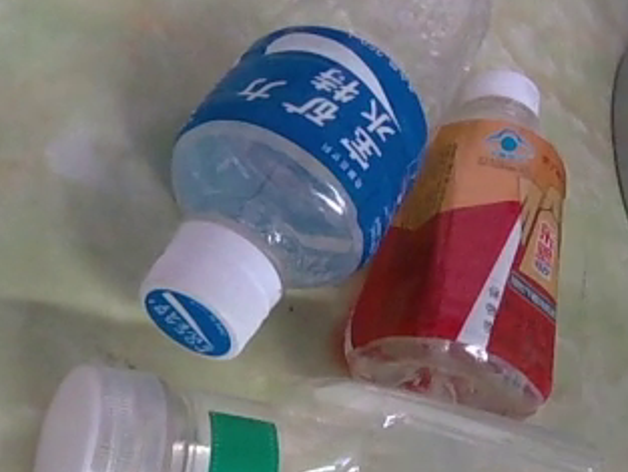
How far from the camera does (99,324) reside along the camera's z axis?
211mm

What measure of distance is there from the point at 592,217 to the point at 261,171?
25.9 centimetres

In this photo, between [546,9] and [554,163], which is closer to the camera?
[554,163]

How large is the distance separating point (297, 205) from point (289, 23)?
0.062 meters

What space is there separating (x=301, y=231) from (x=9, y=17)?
0.332ft

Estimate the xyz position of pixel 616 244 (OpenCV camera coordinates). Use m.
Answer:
(0.158, 0.004, 0.416)

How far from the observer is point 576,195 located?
0.401 metres

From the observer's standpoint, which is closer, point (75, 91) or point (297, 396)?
point (297, 396)

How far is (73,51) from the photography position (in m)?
0.227

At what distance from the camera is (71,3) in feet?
0.756

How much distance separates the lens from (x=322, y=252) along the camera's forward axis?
8.23 inches

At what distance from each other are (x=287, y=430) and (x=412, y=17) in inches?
5.09

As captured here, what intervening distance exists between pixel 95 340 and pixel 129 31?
9.6 cm

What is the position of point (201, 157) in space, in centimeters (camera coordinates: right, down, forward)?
(-3.0, -2.0, 20.6)

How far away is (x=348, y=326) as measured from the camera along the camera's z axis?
0.842 ft

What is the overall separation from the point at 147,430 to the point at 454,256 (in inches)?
4.44

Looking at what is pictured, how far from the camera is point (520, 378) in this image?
0.237 metres

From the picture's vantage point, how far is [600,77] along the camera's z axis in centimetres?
45.2

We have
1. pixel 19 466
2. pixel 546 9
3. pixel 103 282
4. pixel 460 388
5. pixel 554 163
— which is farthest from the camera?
pixel 546 9

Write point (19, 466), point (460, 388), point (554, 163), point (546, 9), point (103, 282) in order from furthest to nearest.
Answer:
1. point (546, 9)
2. point (554, 163)
3. point (460, 388)
4. point (103, 282)
5. point (19, 466)

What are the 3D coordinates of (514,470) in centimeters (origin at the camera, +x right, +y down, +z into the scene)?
(5.6, 6.6, 22.3)

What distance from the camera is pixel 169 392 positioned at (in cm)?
18.2
